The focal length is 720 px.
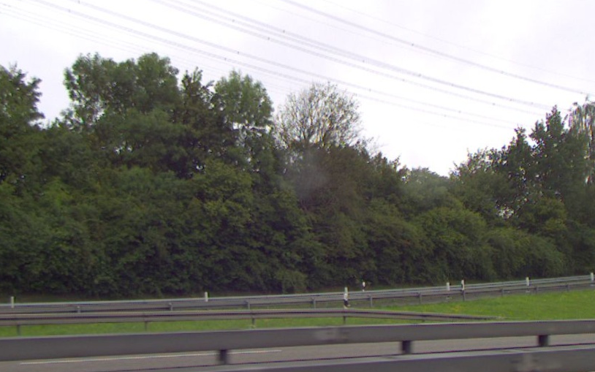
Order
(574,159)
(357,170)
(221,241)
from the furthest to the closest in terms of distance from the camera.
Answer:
1. (574,159)
2. (357,170)
3. (221,241)

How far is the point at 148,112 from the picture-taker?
43532mm

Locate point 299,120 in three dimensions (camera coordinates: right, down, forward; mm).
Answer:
(84, -4310, 50524)

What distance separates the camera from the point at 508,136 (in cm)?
7571

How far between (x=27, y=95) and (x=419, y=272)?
1222 inches

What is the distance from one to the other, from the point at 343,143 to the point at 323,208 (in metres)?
4.64

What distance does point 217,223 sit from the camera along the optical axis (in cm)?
4378

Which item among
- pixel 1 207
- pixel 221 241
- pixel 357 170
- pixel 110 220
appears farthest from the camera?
pixel 357 170

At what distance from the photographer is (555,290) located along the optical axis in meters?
47.0

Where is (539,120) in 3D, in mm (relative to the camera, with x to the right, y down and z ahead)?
(24426, -6163, 75184)

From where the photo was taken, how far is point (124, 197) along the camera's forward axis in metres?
40.6

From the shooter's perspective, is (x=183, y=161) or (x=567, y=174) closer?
(x=183, y=161)

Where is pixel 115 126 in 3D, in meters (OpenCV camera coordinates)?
(-11.34, -3.51, 44.78)

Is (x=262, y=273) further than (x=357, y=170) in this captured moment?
No

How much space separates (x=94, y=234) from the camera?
38.7m

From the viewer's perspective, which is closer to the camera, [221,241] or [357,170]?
[221,241]

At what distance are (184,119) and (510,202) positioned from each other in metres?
38.8

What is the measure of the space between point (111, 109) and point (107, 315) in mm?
25076

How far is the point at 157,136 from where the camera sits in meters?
46.6

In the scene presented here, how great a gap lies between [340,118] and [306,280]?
11520mm

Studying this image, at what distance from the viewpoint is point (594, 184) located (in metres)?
74.6

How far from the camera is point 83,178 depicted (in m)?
41.9

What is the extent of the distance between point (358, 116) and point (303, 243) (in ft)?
35.9
